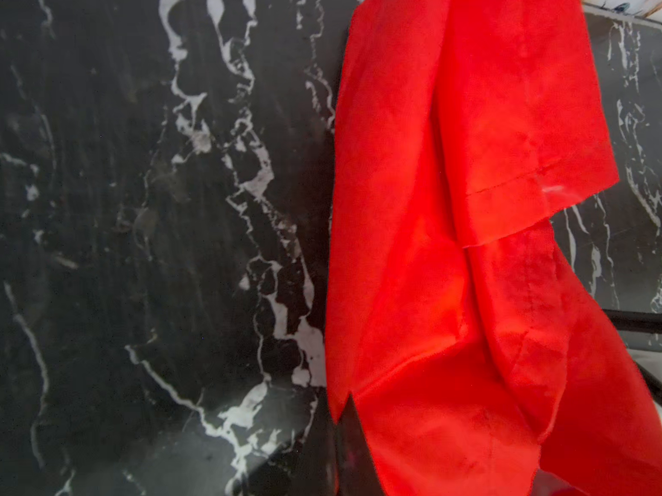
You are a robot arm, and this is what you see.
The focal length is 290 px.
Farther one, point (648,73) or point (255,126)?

Point (648,73) is further.

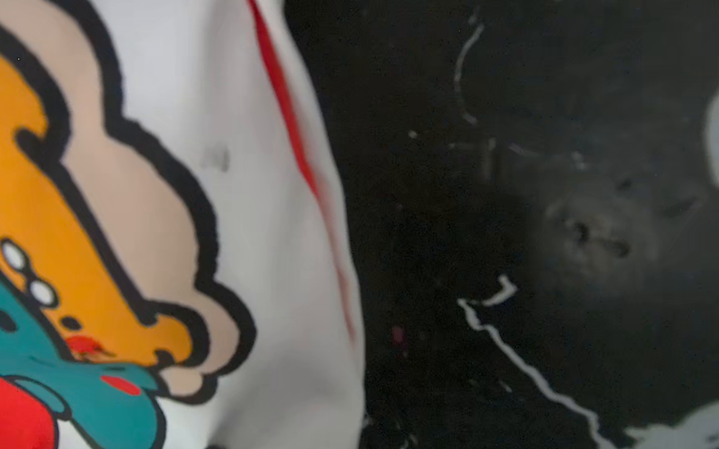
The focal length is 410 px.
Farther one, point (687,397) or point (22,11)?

Point (687,397) is further.

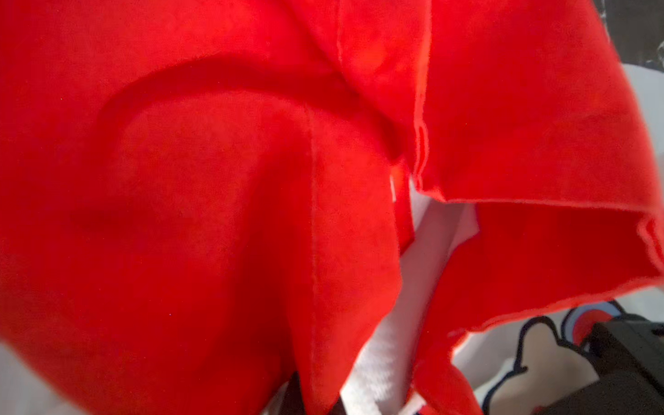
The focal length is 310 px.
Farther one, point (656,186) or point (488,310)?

Point (488,310) is further.

